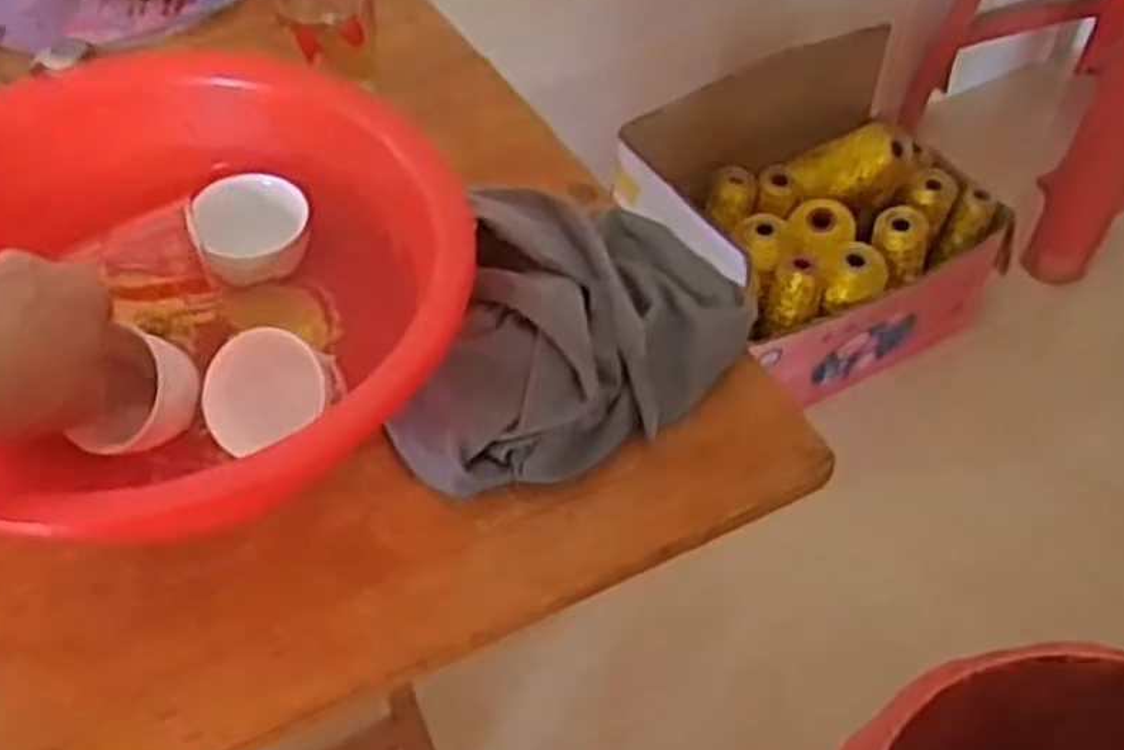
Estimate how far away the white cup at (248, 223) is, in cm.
50.5
